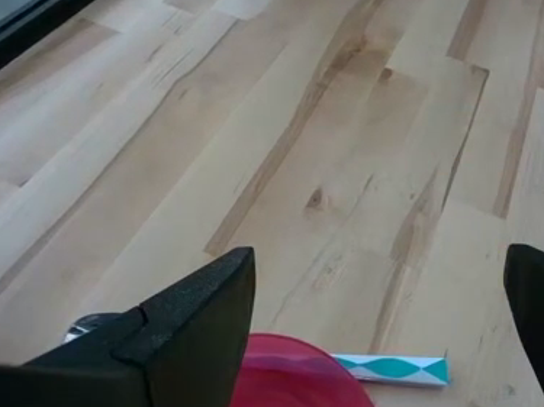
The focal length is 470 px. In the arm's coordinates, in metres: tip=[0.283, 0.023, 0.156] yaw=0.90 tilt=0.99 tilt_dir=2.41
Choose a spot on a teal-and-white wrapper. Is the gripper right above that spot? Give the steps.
Teal-and-white wrapper: at (390, 370)
Where the gripper would land: (330, 404)
Gap right in the picture ~ 0.033 m
Gap up in the picture ~ 0.018 m
Picture right, in the arm's axes = (cos(yaw), sin(yaw)) = (cos(0.90), sin(0.90)) = (0.622, 0.783)
Picture up, in the arm's axes = (-sin(yaw), cos(yaw)) = (-0.783, 0.622)
Move = gap right * picture right + gap up * picture up = 0.033 * (0.622, 0.783) + 0.018 * (-0.783, 0.622) = (0.006, 0.037) m
Goal = tip + move = (0.283, 0.023) + (0.006, 0.037) = (0.289, 0.060) m
Distance to move = sqrt(0.006**2 + 0.037**2) = 0.037 m
Lined up (within 0.02 m)? 0.037 >= 0.02, so no
